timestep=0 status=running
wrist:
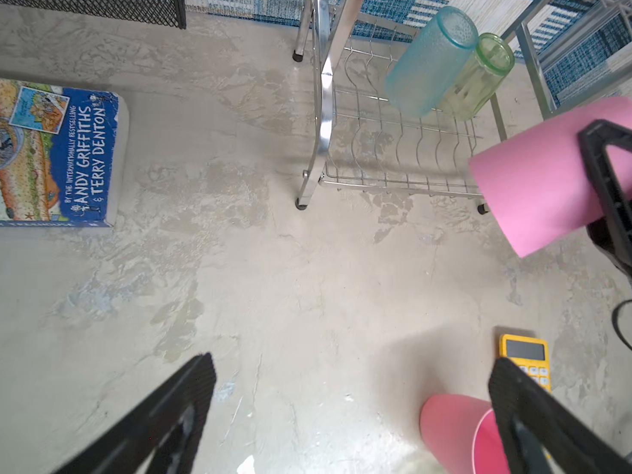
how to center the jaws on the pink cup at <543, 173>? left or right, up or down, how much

13.1 cm right, 2.2 cm up

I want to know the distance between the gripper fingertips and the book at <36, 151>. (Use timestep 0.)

36.5 cm

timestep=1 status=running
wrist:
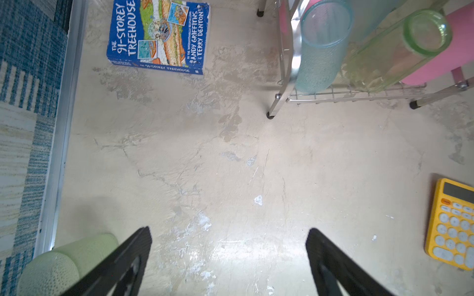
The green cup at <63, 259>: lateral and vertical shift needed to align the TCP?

20.3 cm left, 12.7 cm down

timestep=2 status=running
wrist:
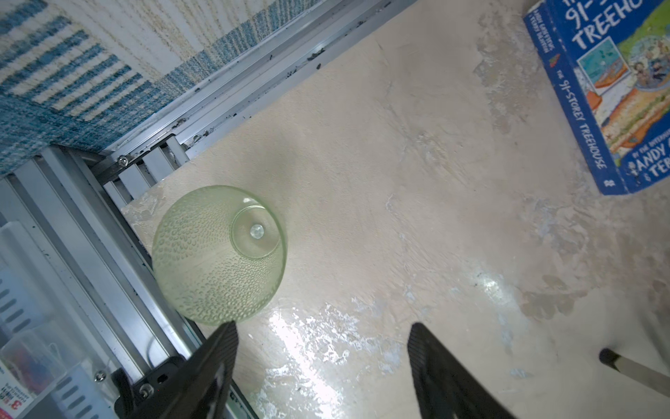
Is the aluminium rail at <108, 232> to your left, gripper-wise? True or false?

true

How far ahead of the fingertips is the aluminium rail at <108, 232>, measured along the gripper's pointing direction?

13.4 cm

